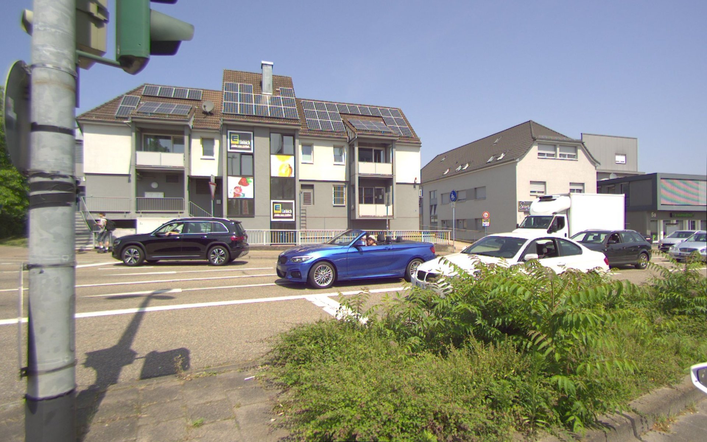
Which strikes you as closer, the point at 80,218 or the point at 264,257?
the point at 264,257

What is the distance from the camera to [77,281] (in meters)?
8.50

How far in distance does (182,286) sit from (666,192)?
1885 inches

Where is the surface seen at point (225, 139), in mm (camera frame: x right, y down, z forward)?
(-8563, -5290, 23732)

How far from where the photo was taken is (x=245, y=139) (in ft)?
79.5

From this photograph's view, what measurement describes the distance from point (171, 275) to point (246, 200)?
17141 mm

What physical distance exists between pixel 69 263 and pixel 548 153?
42044 millimetres

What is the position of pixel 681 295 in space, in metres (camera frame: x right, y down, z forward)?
(4.34, 0.93, 4.84)

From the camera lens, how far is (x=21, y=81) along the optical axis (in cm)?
190

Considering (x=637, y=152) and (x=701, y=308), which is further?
(x=637, y=152)

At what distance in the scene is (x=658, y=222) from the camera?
3949 centimetres

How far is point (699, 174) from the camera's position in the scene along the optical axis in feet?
131

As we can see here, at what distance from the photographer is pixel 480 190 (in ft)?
127

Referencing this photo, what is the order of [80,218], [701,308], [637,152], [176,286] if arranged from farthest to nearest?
[637,152]
[80,218]
[176,286]
[701,308]

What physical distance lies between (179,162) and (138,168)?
2.94 metres

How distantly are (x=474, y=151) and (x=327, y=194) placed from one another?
23.0 meters

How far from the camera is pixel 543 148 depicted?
35014 mm

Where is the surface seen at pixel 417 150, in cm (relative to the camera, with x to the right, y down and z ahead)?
(514, -591, 3059)

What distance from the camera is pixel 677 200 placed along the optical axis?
38.9 m

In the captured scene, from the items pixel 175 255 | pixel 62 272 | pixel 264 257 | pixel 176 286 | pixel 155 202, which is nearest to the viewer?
pixel 176 286

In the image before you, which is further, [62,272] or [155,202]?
[155,202]

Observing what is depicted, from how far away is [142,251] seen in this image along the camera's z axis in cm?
1243

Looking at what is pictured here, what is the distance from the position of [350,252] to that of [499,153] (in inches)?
1304
